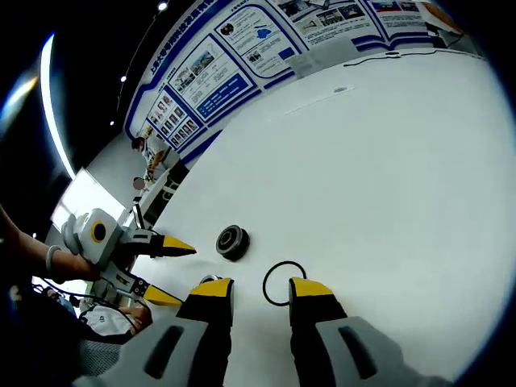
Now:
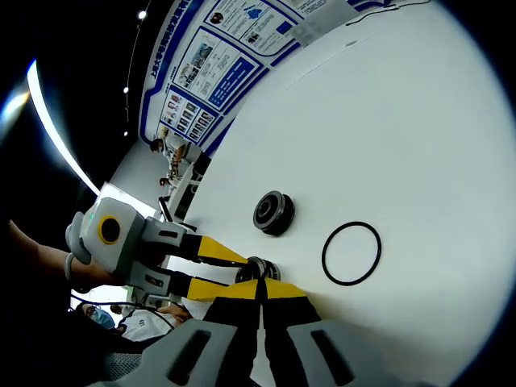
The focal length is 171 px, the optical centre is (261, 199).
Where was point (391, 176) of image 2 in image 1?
[326, 232]
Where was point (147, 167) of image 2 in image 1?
[125, 162]
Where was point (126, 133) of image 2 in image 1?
[112, 122]
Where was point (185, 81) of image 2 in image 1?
[179, 84]
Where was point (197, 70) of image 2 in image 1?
[194, 77]
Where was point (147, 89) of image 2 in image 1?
[142, 84]
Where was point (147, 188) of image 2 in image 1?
[120, 183]
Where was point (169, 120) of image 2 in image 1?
[155, 120]
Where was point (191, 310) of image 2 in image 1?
[152, 311]
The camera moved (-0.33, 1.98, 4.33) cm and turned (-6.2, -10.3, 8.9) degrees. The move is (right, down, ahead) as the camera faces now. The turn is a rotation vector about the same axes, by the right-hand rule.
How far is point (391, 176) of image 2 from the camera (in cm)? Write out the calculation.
Same point in image 1: (326, 232)
Lens distortion: too large to triangulate
Depth by eye ~ 9.6 cm
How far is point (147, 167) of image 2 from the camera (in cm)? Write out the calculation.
Same point in image 1: (125, 162)
Lens distortion: too large to triangulate
Depth by eye ~ 383.7 cm
